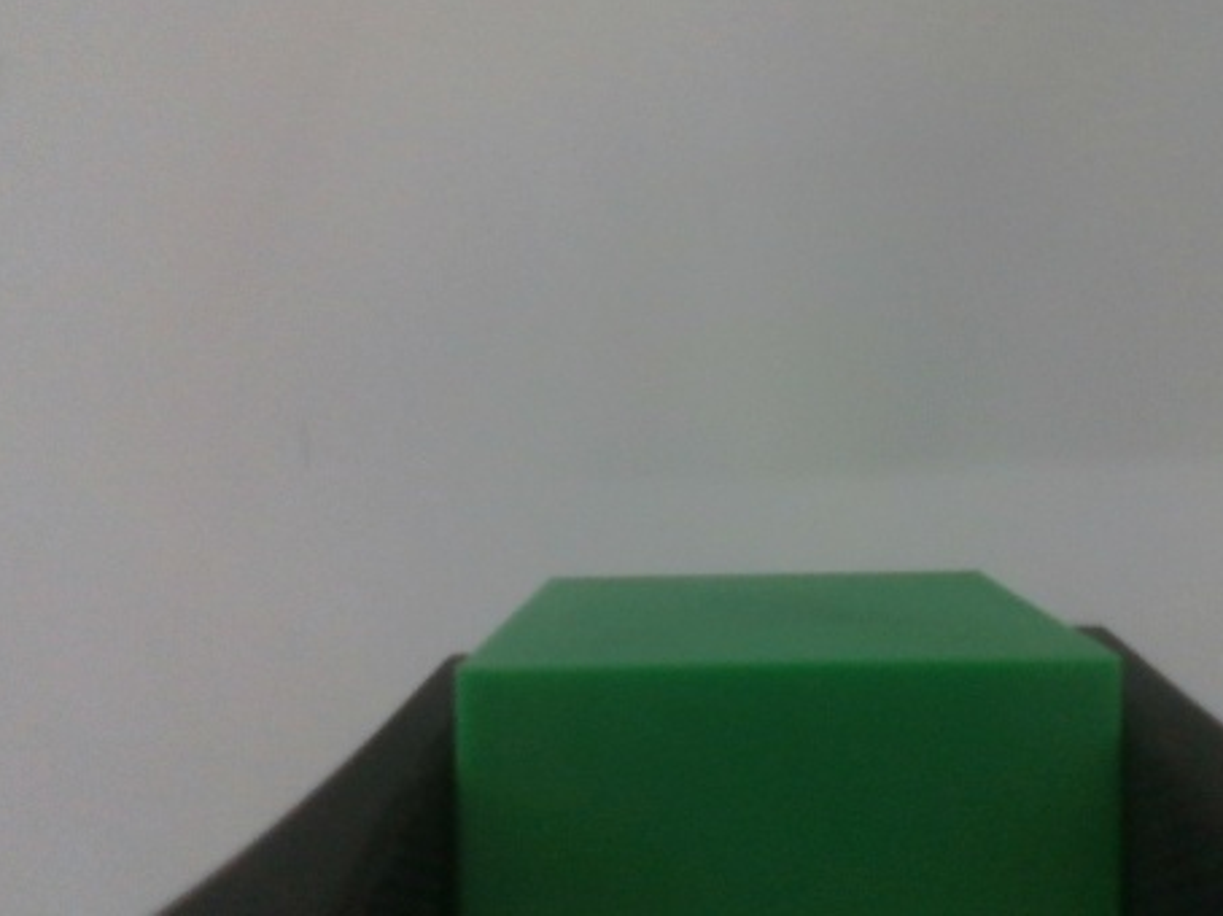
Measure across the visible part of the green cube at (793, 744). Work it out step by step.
Physical span ≈ 5.3 cm
Edges: (456, 744), (1116, 744)
Apparent span = 1116 - 456 = 660 px
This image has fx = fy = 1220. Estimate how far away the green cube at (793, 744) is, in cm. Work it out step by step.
Distance from the camera = focal length * physical span / apparent span = 1220 * 5.3 / 660 = 9.8 cm
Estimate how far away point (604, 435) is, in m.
0.20
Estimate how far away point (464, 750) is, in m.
0.10
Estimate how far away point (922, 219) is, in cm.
20.0
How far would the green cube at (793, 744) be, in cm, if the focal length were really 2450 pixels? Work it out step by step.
Distance from the camera = focal length * physical span / apparent span = 2450 * 5.3 / 660 = 19.7 cm
